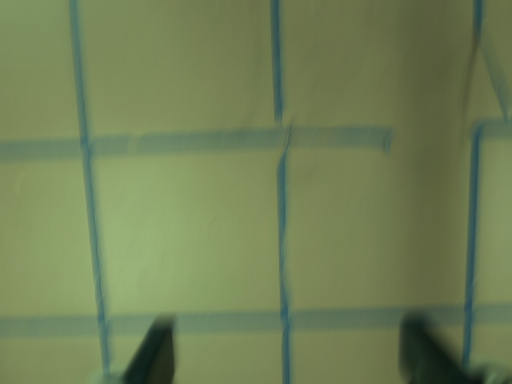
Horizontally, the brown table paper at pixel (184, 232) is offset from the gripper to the left.
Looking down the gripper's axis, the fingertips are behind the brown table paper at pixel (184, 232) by 32 centimeters.
